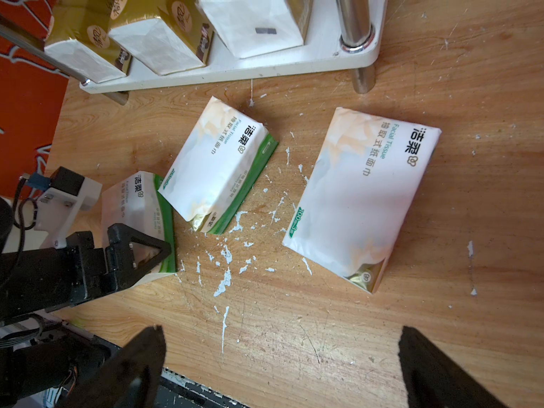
How far the fingers are from the white tissue pack at (375, 152), in centimeters? Round it. Format: JSON
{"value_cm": 16}

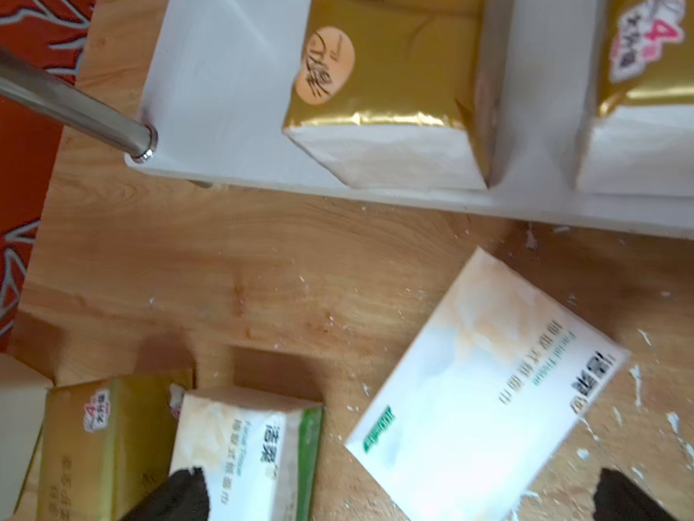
How far the fingers are from the white box at (504, 369), in centimeters? Round it. Format: JSON
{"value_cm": 12}

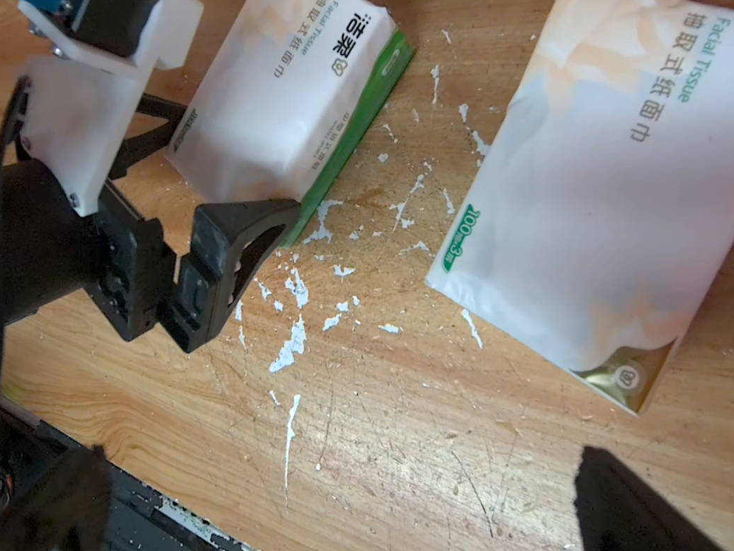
How far the fingers are from the white tissue pack at (664, 93), in centimeters? Round it. Format: JSON
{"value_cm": 16}

